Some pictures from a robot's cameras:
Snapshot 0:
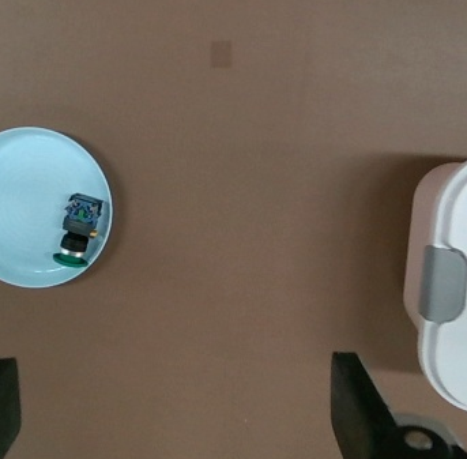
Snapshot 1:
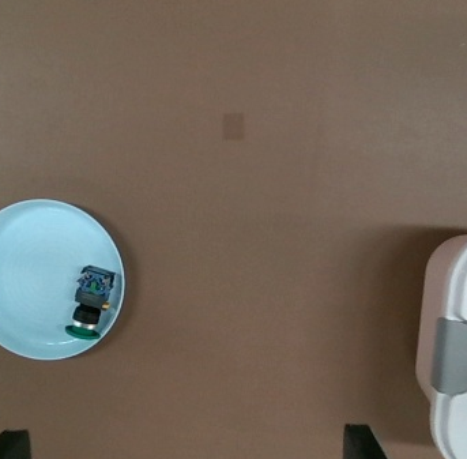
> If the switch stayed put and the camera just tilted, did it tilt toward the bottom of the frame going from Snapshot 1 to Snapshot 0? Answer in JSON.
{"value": "yes"}
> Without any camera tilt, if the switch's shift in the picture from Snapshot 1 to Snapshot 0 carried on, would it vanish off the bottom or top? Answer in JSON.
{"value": "top"}
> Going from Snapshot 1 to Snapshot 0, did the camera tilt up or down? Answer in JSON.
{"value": "down"}
